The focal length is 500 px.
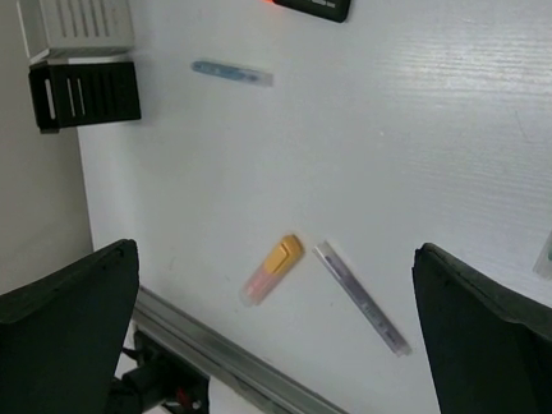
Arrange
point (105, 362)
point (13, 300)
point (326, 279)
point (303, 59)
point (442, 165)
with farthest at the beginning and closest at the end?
point (326, 279), point (303, 59), point (442, 165), point (105, 362), point (13, 300)

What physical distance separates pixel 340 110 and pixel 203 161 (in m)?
0.217

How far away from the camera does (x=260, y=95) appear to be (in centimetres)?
48.0

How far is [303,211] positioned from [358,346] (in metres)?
0.133

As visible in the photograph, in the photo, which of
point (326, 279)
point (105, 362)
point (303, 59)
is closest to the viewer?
point (105, 362)

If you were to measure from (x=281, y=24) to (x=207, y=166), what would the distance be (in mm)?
196

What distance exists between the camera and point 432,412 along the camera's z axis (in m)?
0.411

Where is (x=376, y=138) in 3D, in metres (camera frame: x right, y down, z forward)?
(0.079, -0.054, 0.390)

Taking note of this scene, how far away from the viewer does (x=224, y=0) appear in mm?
487

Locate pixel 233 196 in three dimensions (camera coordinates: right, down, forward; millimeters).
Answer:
(-46, -12, 549)

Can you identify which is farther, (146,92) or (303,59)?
(146,92)

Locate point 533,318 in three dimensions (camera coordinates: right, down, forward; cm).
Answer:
(4.6, 2.0, 8.8)

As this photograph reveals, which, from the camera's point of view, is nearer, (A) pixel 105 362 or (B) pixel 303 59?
(A) pixel 105 362

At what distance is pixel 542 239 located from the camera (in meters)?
0.313

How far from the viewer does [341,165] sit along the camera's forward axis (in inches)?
16.67

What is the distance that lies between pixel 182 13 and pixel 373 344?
0.396m

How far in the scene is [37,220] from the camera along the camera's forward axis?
34.20 inches

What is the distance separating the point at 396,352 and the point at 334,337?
0.262ft

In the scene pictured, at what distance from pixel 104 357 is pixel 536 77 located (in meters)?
0.284

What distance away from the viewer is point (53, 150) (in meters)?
0.861

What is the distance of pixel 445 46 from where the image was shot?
0.330 metres

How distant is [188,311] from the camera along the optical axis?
686 millimetres

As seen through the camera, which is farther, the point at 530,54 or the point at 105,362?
the point at 530,54
